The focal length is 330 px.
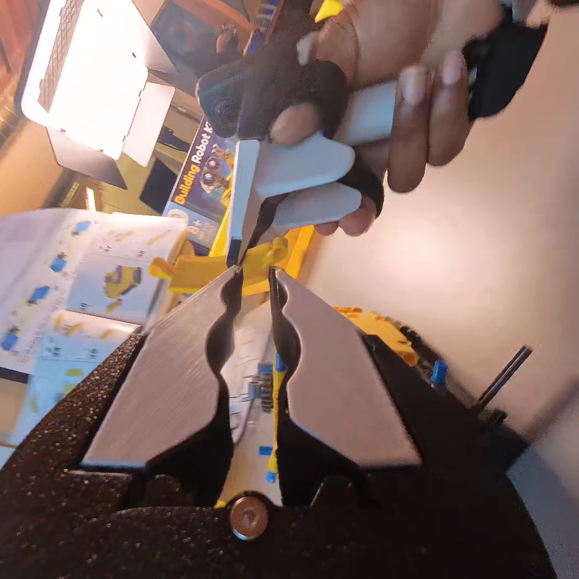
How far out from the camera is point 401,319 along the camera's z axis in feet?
0.849

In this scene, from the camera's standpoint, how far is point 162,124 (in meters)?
0.730

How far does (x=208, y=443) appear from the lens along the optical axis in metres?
0.066

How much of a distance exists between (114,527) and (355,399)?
0.174 feet

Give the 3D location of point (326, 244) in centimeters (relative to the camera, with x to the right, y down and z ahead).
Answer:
(4.6, -5.6, 44.2)

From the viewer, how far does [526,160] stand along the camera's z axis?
22.1 cm

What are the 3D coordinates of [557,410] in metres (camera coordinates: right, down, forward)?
(0.113, 0.052, 0.152)

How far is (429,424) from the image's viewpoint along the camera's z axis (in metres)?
0.073

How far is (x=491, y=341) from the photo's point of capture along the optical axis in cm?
19.1

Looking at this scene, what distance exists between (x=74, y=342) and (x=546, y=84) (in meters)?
0.503

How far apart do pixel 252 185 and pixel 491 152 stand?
182mm

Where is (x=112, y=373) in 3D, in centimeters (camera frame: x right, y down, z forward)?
(-4.4, 2.1, 7.8)

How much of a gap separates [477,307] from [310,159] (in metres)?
0.130

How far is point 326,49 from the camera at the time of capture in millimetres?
180

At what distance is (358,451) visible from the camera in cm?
6.6

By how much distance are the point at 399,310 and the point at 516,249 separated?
8.6 centimetres

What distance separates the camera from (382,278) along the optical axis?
30.3cm
